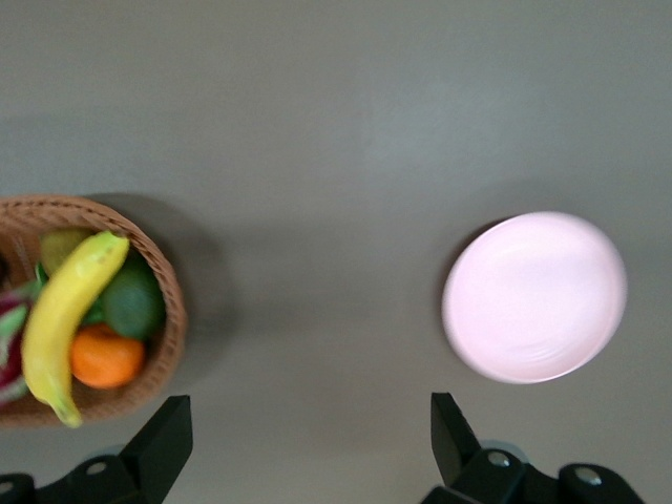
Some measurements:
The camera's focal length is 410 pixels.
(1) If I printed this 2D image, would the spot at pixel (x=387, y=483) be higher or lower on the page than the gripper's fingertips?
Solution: lower
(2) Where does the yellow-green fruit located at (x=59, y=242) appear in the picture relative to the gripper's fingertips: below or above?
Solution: above
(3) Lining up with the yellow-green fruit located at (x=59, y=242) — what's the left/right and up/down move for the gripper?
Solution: 10.8 in to the left, 1.7 in up
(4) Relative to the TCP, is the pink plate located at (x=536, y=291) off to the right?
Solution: yep
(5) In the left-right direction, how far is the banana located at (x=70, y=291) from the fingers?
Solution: 9.6 in to the left
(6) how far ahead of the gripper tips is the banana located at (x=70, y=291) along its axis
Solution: 8.9 in
